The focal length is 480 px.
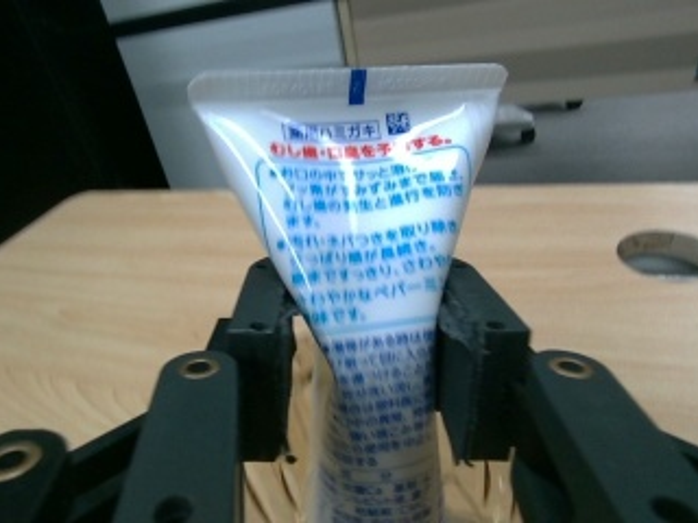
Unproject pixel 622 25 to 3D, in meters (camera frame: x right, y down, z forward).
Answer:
(0.592, -0.514, 1.062)

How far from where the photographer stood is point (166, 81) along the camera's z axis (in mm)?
1319

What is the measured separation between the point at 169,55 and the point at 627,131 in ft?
4.93

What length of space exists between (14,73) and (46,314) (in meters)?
1.14

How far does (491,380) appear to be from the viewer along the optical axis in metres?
0.07

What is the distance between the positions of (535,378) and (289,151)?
0.06 meters

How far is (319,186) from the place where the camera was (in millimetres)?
86

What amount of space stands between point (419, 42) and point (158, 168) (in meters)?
0.90

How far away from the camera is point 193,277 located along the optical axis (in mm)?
346

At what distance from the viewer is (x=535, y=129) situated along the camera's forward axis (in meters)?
1.79

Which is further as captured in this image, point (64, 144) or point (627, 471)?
point (64, 144)

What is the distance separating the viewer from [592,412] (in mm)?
60

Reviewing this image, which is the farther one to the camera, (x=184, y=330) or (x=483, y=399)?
(x=184, y=330)

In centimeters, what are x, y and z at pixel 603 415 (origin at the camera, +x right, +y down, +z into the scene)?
(3.1, 1.9, 6.0)

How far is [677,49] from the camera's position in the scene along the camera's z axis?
3.507ft

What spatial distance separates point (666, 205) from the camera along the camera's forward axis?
0.32 meters

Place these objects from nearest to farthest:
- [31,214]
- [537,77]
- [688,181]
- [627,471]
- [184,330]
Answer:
[627,471] → [184,330] → [537,77] → [31,214] → [688,181]
